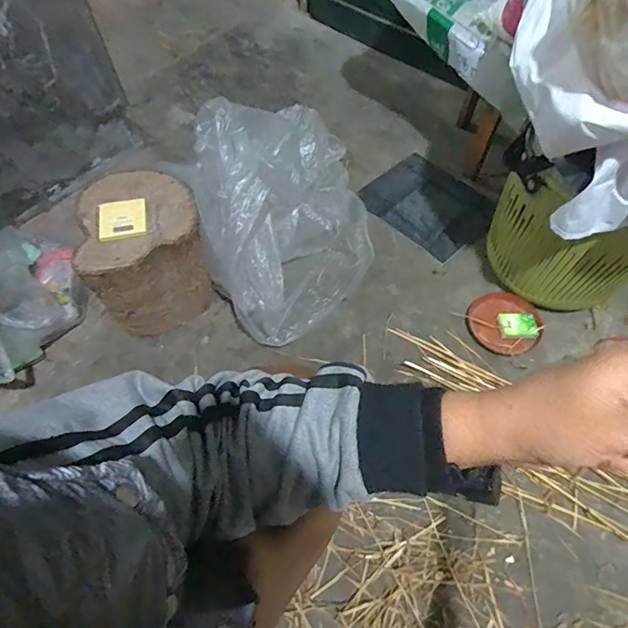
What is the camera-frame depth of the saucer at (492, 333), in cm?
94.7
